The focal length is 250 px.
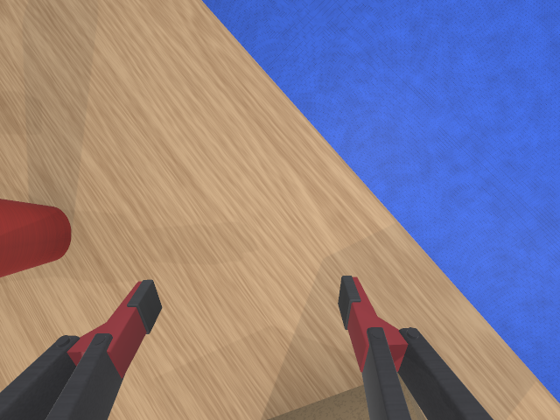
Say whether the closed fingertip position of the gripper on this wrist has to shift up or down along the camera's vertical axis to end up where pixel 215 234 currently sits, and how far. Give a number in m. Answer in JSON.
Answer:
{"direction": "up", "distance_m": 0.024}

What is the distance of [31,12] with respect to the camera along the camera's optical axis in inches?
10.92

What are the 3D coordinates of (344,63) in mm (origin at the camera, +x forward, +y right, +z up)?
(1039, 269, 613)

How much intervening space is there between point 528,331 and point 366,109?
3.297 ft

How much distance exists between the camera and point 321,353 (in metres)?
0.201

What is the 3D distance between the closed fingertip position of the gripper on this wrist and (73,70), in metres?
0.305

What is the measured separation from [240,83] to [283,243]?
14.5 cm

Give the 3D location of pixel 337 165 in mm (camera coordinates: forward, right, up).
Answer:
(199, 46, 35)

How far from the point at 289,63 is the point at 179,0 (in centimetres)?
98.0

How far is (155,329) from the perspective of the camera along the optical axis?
0.779ft

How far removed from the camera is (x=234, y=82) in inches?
8.66

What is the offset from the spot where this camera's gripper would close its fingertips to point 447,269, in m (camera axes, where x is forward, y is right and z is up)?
(0.804, 0.656, -0.181)

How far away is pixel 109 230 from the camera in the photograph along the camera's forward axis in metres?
0.251

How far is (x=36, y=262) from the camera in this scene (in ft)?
0.781

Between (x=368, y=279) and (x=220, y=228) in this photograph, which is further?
(x=220, y=228)

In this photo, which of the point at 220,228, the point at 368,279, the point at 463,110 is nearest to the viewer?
the point at 368,279

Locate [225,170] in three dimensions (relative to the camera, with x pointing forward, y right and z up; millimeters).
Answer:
(221, -49, 35)

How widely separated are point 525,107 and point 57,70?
130.1 cm

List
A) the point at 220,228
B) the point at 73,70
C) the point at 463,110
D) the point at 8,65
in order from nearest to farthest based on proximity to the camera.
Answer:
the point at 220,228 < the point at 73,70 < the point at 8,65 < the point at 463,110

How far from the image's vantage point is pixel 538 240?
880mm

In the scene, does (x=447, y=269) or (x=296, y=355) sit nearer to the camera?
(x=296, y=355)

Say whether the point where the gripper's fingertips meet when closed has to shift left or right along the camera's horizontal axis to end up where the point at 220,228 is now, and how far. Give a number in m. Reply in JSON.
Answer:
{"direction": "left", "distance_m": 0.036}

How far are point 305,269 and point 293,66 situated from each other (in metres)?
1.117

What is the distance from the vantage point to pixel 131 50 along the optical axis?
0.246 meters

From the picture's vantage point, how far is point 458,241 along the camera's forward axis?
3.076ft

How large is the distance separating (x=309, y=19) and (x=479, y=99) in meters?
0.757
